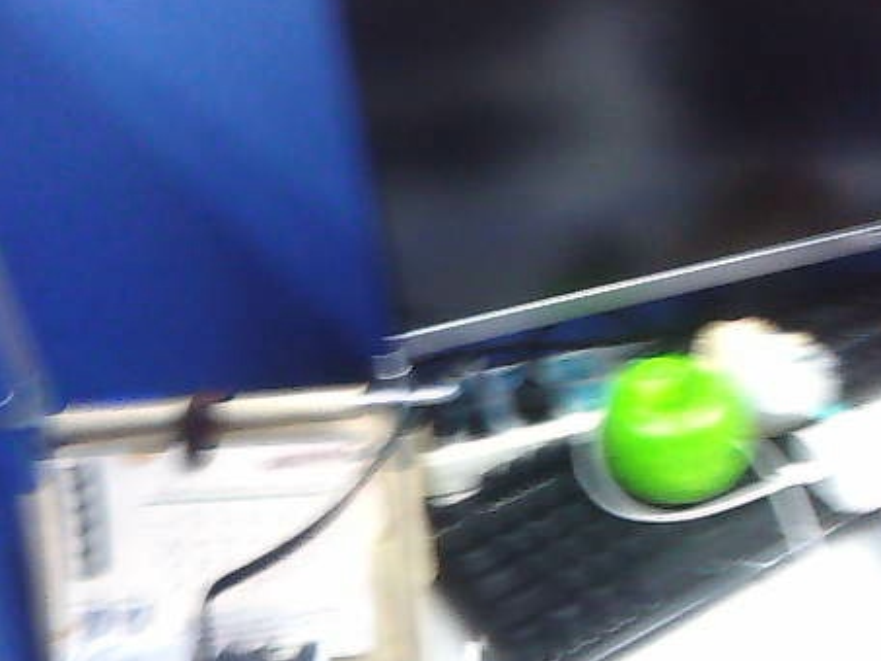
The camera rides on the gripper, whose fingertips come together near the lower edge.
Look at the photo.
the desk calendar at pixel x=234, y=525 left-right relation to gripper ... left
remaining stroke from fingertips to the desk calendar at pixel x=234, y=525 (inches) ... 10.8
